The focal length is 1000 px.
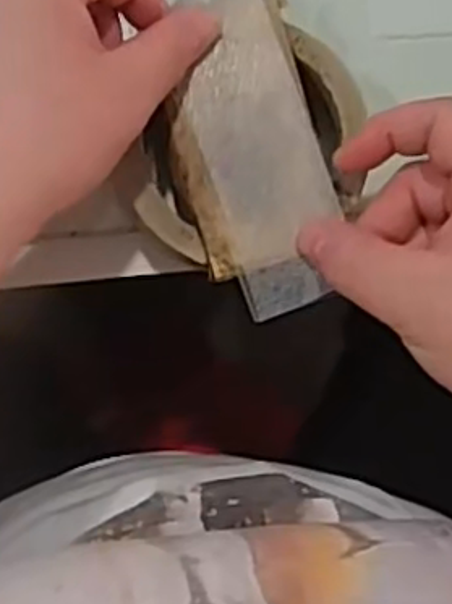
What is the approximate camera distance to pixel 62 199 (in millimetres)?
314

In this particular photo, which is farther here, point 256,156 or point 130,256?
point 130,256

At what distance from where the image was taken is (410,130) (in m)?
0.337

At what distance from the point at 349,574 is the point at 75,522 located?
0.449ft

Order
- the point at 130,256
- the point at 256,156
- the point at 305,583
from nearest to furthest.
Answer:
the point at 305,583, the point at 256,156, the point at 130,256

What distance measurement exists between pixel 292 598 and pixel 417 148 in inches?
5.93

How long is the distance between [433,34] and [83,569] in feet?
0.857

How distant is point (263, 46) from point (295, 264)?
0.082m

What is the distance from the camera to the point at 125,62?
32.3cm

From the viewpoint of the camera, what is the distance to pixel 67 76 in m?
0.303

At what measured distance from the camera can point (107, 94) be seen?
31.6cm

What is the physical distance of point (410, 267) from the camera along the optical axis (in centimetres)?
32.6

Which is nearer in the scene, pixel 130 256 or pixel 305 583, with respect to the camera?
pixel 305 583

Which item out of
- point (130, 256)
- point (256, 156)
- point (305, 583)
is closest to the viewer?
point (305, 583)

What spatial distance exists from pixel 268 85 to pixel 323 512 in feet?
0.556

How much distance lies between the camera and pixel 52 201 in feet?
1.022

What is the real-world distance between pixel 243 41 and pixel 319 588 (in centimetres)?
19.2

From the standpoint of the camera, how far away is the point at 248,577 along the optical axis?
31.0 cm

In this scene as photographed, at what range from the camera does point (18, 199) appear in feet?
0.990

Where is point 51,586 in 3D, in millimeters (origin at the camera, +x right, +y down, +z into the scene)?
(-53, 86, 306)

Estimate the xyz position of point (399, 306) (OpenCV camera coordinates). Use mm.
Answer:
(56, 1, 328)

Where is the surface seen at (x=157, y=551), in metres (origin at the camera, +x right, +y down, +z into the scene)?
(-0.022, 0.078, 0.320)
